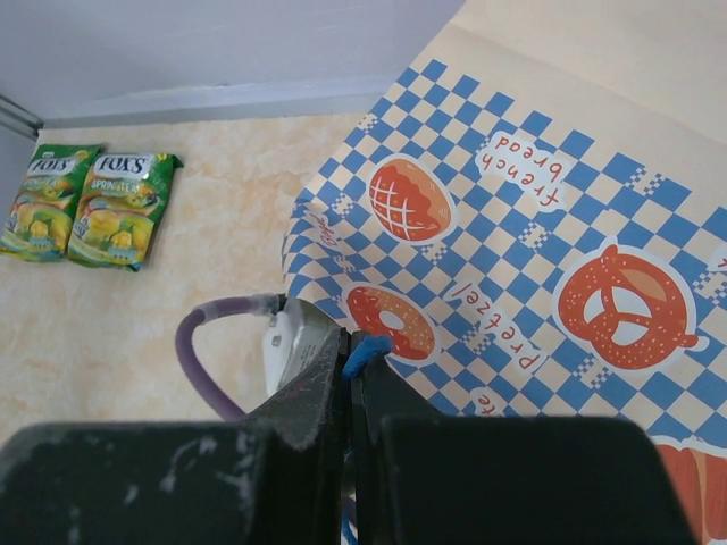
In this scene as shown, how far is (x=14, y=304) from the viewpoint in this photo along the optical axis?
1.934 ft

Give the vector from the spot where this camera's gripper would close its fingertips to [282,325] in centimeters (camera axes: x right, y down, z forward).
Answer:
(-3.6, 0.4, 6.8)

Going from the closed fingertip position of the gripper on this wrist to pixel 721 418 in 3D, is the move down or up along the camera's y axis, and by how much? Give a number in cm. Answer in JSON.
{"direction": "down", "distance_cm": 3.6}

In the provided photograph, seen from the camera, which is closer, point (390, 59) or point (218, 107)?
point (390, 59)

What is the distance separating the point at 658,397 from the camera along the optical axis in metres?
0.185

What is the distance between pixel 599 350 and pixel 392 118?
6.57 inches

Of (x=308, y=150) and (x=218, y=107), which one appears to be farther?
(x=218, y=107)

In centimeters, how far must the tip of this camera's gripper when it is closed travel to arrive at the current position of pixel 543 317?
10.7

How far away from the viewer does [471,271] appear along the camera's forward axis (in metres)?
0.223

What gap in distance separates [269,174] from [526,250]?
331 mm

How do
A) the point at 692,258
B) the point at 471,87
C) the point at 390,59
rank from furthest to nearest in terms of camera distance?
the point at 390,59
the point at 471,87
the point at 692,258

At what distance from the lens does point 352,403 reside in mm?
88

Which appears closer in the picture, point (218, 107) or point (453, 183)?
point (453, 183)

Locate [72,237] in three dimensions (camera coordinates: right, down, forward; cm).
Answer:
(-35.6, -4.7, 53.9)

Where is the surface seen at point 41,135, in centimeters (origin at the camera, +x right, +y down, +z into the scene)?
(-47.7, -20.9, 65.3)

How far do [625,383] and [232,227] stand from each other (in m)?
0.400

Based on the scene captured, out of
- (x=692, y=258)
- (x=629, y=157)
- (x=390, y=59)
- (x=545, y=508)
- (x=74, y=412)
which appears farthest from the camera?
(x=74, y=412)

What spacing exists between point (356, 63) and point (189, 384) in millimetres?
369

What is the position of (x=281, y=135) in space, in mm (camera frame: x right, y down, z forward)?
(-90, -154, 485)

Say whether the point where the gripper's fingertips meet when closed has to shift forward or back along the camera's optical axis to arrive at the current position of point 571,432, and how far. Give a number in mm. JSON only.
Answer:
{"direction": "back", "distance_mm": 115}

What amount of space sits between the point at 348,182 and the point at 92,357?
0.431m

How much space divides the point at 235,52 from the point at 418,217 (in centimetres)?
34.8

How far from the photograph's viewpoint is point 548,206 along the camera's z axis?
224 millimetres

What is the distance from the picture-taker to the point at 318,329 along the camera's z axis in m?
0.206

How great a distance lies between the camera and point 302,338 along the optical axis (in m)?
0.208

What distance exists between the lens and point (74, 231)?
538mm

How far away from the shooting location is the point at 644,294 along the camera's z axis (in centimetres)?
20.0
